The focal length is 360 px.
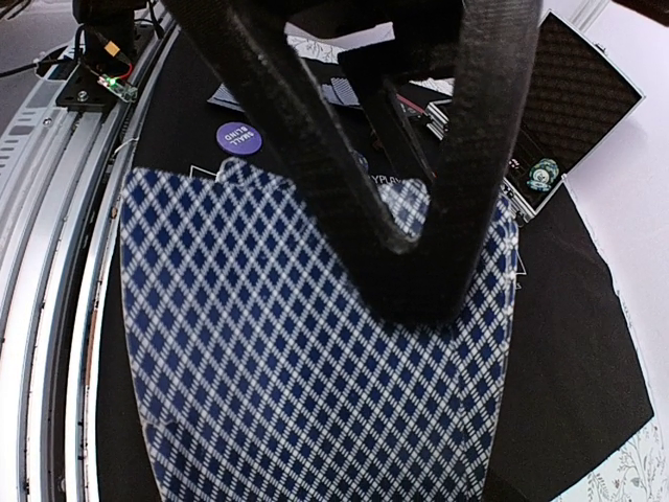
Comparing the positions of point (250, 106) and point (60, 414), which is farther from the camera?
point (60, 414)

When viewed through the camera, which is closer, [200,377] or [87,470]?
[200,377]

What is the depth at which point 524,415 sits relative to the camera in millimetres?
288

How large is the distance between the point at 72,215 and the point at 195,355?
10.81 inches

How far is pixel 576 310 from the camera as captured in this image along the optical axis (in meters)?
0.399

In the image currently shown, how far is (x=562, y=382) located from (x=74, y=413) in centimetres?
46.4

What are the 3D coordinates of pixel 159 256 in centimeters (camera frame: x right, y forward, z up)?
(-2.6, 4.7, -0.1)

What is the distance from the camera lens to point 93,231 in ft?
0.836

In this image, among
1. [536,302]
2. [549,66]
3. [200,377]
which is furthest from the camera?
[549,66]

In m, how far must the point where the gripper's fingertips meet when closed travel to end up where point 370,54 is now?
0.120

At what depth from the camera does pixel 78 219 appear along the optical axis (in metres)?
0.240

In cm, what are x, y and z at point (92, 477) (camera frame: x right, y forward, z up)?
(-16.7, 16.8, -15.6)

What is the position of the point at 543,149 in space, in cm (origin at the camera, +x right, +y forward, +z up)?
(35.6, 52.6, 17.2)

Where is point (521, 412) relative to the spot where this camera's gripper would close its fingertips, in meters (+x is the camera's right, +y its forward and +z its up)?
(0.178, 0.195, -0.106)

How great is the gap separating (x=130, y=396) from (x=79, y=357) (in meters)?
0.068

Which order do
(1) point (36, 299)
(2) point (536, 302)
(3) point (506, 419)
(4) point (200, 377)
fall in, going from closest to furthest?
(4) point (200, 377) < (1) point (36, 299) < (3) point (506, 419) < (2) point (536, 302)

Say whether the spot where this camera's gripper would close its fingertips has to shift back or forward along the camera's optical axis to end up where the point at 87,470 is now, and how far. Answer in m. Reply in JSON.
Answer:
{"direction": "forward", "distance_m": 0.078}

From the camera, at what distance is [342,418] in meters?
0.054

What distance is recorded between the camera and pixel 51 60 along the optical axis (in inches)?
11.97

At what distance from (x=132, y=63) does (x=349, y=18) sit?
37.4 centimetres

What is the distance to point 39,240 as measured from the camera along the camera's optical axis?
21.4cm

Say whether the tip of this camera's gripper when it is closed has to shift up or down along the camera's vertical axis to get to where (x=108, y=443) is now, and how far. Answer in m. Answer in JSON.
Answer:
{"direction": "down", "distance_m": 0.063}

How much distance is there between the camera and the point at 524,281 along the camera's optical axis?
383 mm

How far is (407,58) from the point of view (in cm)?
10.4

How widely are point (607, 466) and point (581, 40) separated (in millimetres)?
596

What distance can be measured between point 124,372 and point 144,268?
0.188 meters

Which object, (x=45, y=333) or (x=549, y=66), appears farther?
(x=549, y=66)
